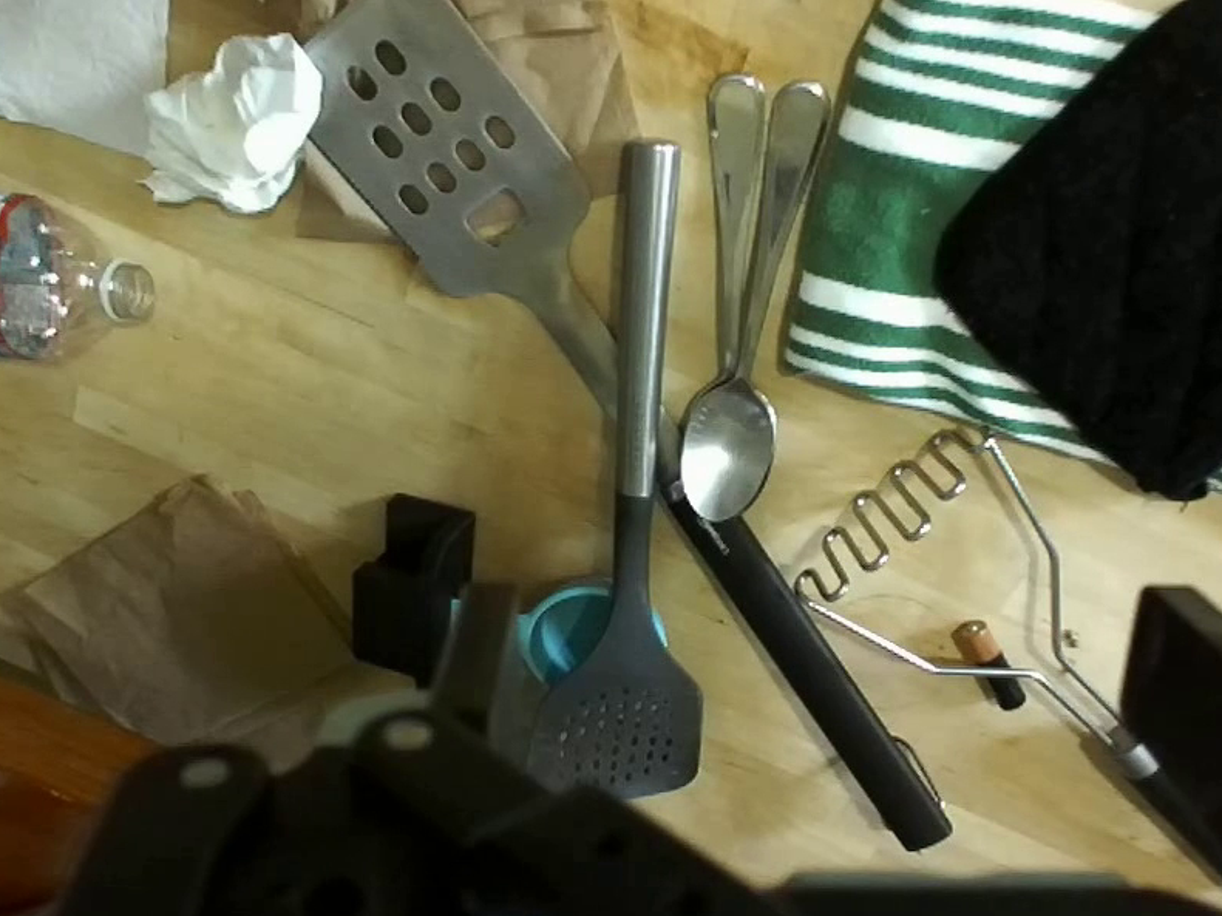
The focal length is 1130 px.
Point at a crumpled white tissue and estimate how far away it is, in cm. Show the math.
Position in the image: (235, 121)
Opposite edges: (231, 212), (234, 37)
Size in pixels = √((234 - 231)² + (212 - 37)²) = 175 px
Actual size ≈ 7.2 cm
Distance from the camera = focal length · actual size / size in pixels = 1130 · 7.2 / 175 = 46.5 cm
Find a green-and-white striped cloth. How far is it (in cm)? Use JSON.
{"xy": [868, 241], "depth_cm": 46.5}
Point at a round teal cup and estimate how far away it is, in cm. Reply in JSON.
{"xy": [560, 629], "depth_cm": 56.7}
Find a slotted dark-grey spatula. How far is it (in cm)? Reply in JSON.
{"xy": [638, 458], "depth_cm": 51.8}
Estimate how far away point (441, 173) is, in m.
0.495
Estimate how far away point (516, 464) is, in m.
0.564
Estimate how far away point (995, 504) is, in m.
0.525
